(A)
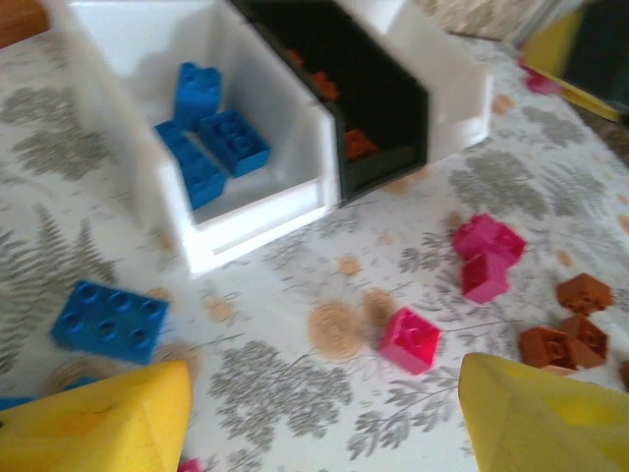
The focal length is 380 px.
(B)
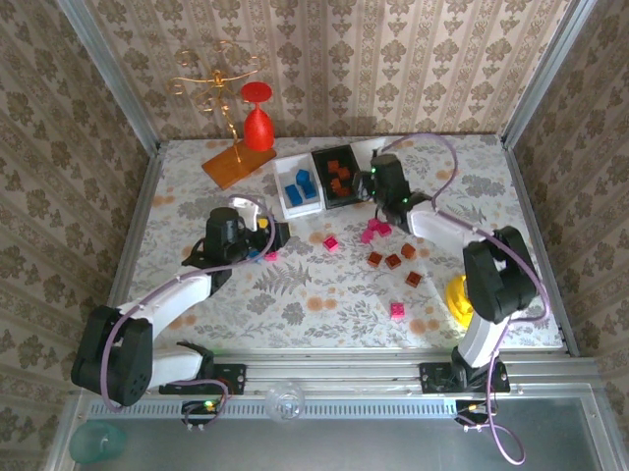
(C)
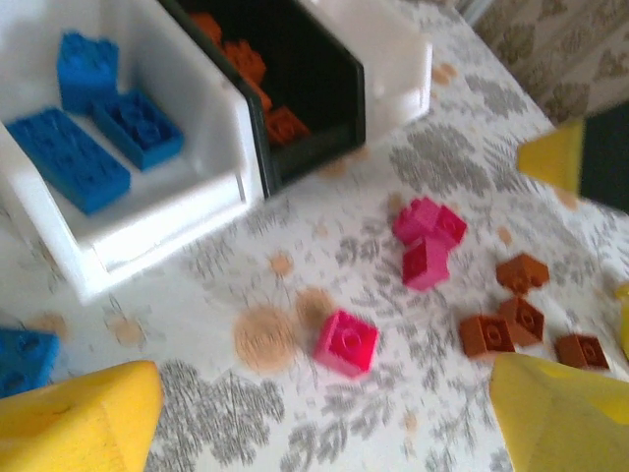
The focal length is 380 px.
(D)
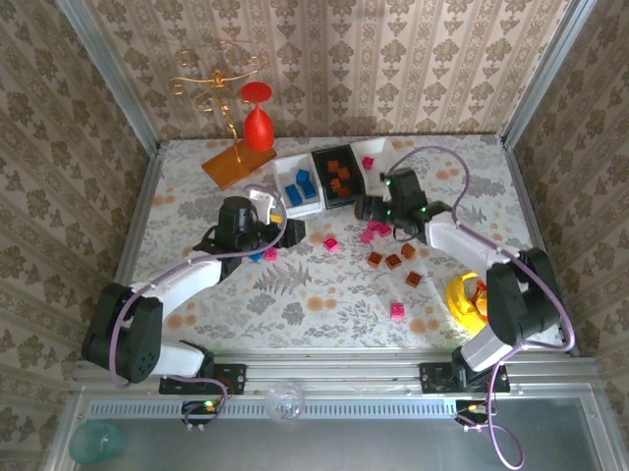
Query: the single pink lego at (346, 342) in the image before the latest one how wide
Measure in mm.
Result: Just about 36mm.
